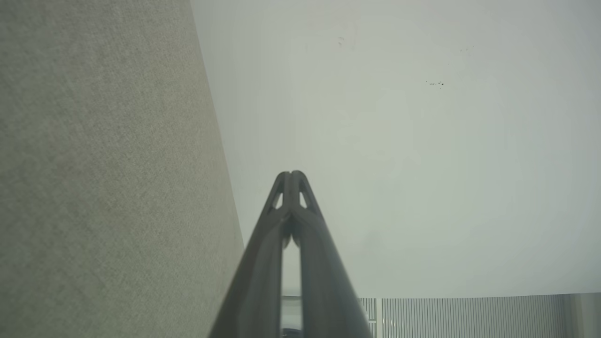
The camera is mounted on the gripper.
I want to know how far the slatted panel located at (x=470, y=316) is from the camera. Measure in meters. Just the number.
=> 1.040
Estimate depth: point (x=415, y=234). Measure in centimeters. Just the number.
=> 88.6
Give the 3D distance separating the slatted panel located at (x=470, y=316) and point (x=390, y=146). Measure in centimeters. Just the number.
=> 100.7
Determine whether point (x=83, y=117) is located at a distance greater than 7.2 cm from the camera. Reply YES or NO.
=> YES
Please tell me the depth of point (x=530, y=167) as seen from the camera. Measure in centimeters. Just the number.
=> 67.1
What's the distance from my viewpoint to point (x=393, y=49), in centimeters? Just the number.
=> 53.4
